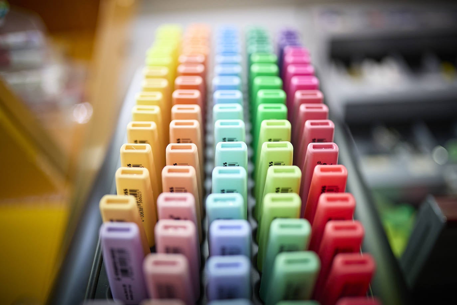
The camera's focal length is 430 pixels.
* **measured distance the highlighter pen near (140,193) to the pink highlighter near (180,244) (cm):** 5.1
* **width of the light blue highlighter near (230,182) (cm):** 2.7
* **the highlighter pen near (140,193) est. width (cm):** 2.2
* **the green highlighter near (283,242) - width (cm):** 2.3
* **the red highlighter near (336,246) width (cm):** 2.3
* **depth reading for the green highlighter near (283,242) (cm):** 24.7
* **the highlighter pen near (140,193) camera distance (cm):** 27.8
* **camera-to-light blue highlighter near (230,182) distance (cm):** 27.3
